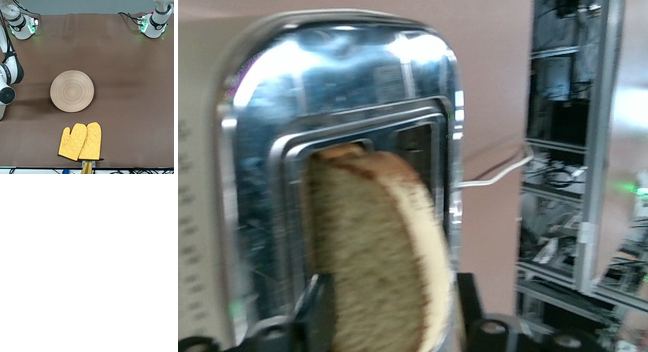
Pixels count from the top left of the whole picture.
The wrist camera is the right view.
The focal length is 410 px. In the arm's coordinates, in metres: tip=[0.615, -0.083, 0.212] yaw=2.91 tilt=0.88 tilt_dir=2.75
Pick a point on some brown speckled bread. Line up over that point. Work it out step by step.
Brown speckled bread: pixel (378, 250)
Spot straight below the gripper: (347, 270)
Error right in the picture ≈ 0.006 m
Error up in the picture ≈ 0.012 m
Picture right, in the arm's axes = (cos(yaw), sin(yaw)) = (cos(2.91), sin(2.91)) = (-0.973, 0.230)
Picture up, in the arm's axes = (-sin(yaw), cos(yaw)) = (-0.230, -0.973)
Move = error right × picture right + error up × picture up = 0.006 × (-0.973, 0.230) + 0.012 × (-0.230, -0.973) = (-0.009, -0.010) m
New position = tip + move = (0.615, -0.083) + (-0.009, -0.010) = (0.606, -0.093) m
Distance to move = √((-0.009)² + (-0.010)²) = 0.013 m
Lined up before the move (within 0.02 m)? 0.013 < 0.02, so yes
